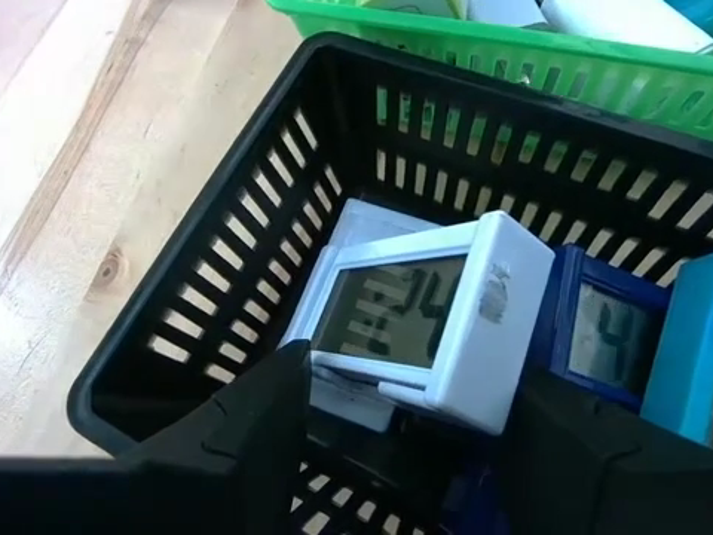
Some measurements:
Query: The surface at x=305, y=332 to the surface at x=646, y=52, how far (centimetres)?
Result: Approx. 10.8 cm.
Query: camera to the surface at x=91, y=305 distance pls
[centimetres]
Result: Approx. 16.7 cm.
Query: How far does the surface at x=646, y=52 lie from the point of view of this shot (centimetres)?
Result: Approx. 11.5 cm.
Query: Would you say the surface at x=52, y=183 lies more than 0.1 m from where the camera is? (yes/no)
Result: Yes.
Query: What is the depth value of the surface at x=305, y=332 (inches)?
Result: Approx. 5.0 in.
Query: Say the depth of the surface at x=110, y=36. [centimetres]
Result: Approx. 22.0 cm.
